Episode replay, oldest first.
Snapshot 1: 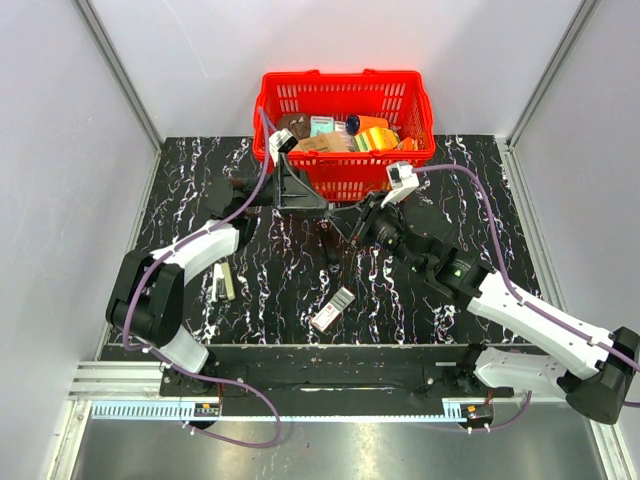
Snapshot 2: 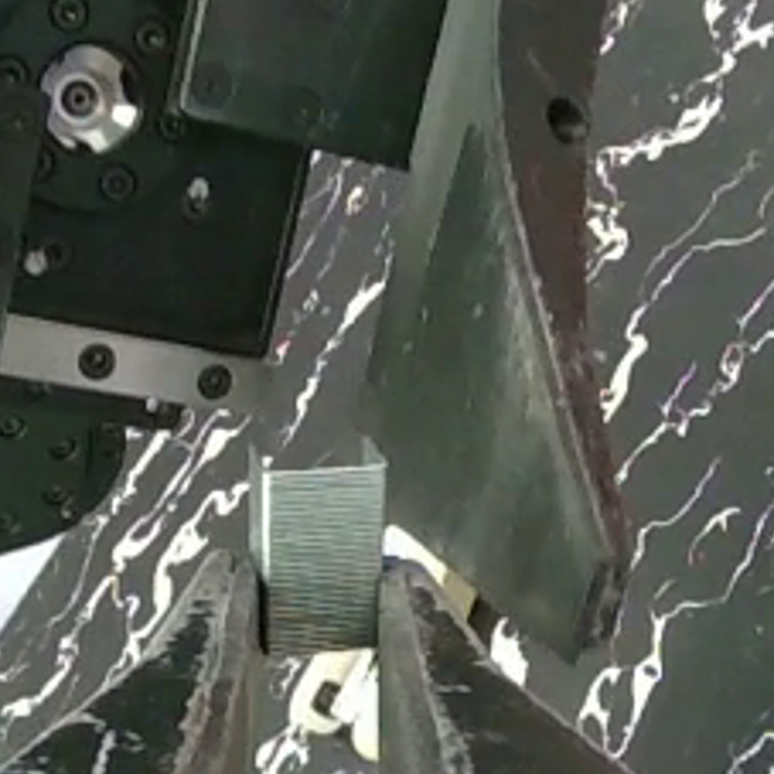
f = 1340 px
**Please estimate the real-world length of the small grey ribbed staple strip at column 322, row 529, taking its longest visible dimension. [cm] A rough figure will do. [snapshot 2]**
2

